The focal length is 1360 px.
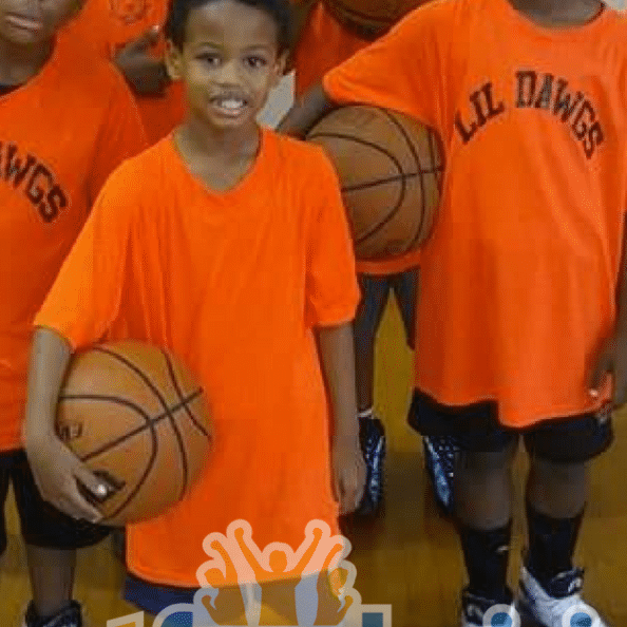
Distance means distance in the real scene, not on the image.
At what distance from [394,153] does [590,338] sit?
1.43 ft

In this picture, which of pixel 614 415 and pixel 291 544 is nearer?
pixel 291 544

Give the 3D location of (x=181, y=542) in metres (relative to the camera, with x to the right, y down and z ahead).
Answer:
(-0.20, 0.34, 2.05)

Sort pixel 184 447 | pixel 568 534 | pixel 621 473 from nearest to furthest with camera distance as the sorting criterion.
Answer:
pixel 184 447, pixel 568 534, pixel 621 473

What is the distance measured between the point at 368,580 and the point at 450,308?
2.61 ft

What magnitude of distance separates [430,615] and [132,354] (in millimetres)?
1029

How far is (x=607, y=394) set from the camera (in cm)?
224

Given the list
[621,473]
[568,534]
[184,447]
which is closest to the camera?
[184,447]

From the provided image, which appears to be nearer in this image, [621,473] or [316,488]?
[316,488]

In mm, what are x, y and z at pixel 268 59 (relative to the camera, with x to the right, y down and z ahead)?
(-63, -359, 1910)

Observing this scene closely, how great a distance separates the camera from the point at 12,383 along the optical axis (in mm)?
2117

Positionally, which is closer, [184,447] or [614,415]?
[184,447]

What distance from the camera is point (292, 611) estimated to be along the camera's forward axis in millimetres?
2199

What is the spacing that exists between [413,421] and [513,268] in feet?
1.27

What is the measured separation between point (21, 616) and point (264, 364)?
3.25 ft

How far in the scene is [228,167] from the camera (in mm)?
1926

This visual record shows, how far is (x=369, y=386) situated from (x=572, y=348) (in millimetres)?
900

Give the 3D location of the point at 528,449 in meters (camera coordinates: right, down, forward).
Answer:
(0.37, 0.23, 2.35)

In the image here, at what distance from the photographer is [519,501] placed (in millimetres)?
2995

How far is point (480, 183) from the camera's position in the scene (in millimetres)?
2111

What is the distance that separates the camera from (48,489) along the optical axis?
74.0 inches

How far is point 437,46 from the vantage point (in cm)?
213

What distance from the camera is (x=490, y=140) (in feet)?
6.85
